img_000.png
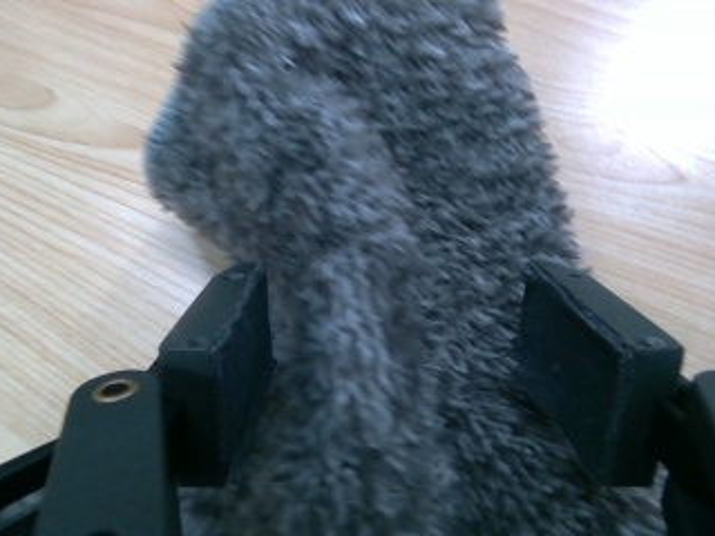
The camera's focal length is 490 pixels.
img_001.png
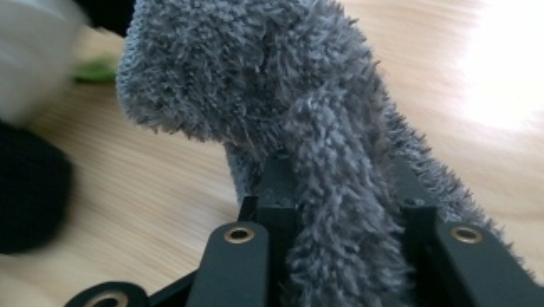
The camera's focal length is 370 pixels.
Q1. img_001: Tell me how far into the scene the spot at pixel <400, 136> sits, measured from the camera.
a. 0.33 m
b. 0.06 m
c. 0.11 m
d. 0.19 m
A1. c.

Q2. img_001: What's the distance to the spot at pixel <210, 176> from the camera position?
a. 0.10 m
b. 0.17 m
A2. b.

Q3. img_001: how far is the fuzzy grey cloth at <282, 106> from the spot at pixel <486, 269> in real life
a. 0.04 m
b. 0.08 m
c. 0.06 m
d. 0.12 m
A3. c.

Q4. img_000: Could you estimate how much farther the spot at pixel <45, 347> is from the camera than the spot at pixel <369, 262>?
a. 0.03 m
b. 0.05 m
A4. b.

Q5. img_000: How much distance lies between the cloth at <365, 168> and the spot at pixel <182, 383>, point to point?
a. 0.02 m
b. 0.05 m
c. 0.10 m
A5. b.

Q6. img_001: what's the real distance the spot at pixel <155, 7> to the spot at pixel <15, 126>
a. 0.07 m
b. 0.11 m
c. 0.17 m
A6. b.

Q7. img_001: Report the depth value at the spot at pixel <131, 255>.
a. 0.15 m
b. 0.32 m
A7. a.

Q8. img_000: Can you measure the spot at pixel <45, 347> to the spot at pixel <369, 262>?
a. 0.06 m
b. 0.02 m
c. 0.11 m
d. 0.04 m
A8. c.

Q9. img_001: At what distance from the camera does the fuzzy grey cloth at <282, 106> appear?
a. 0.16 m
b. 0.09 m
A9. b.

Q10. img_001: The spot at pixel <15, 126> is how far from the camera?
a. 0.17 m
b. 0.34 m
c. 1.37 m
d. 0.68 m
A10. a.

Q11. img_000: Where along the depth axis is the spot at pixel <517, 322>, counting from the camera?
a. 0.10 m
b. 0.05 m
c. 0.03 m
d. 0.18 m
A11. a.

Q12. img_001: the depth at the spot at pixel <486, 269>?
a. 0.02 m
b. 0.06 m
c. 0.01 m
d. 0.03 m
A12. b.

